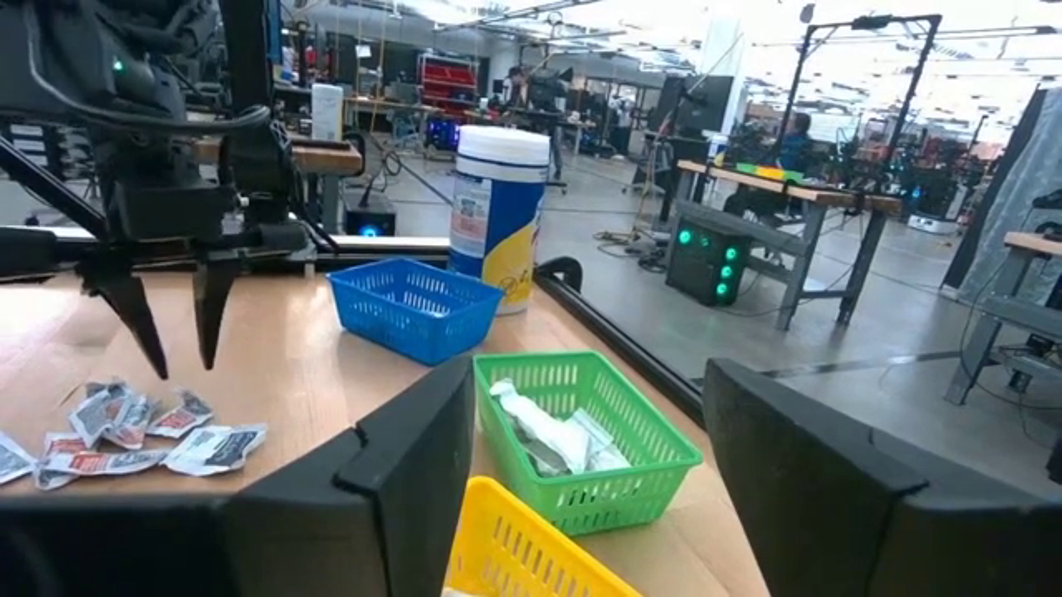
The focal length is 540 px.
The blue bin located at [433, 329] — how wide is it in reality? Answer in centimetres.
About 17.8 centimetres
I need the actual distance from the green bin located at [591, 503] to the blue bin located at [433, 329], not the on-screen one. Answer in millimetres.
About 239 millimetres
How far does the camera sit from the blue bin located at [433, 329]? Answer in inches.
About 20.1 inches
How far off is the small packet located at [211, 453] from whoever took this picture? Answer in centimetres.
About 36.2 centimetres
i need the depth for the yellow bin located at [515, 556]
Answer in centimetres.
About 26.9 centimetres
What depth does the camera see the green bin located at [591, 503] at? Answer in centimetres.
About 33.7 centimetres
